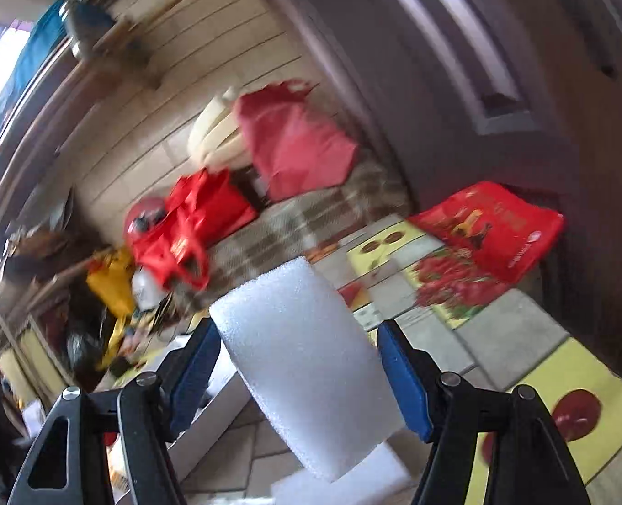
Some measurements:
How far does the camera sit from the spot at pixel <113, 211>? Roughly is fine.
The spot at pixel <113, 211> sits about 103 cm away.
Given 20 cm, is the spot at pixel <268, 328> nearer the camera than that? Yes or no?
Yes.
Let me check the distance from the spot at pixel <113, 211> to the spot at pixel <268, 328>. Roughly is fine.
About 129 cm apart.
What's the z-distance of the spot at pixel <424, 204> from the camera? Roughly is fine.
67 cm from the camera.
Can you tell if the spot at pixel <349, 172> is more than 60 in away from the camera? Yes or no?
No.
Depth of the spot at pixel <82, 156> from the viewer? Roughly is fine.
Maybe 94 cm.
